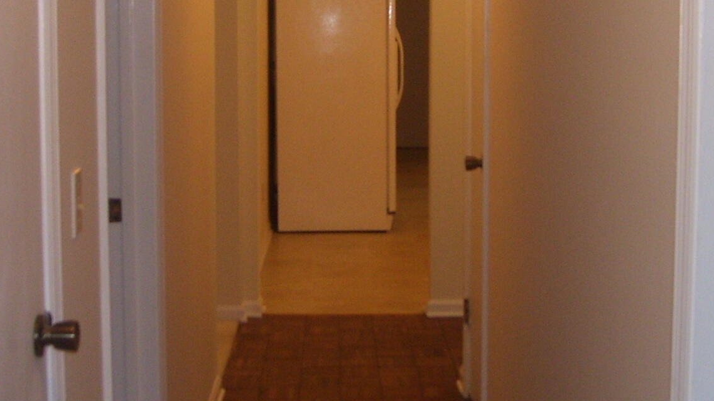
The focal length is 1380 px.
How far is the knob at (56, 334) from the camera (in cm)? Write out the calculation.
Endpoints: (33, 335), (80, 335)
True size ≈ 7.1 cm
Apparent size = 80 - 33 = 47 px
Depth = focal length × true size / apparent size = 1380 × 7.1 / 47 = 208.5 cm
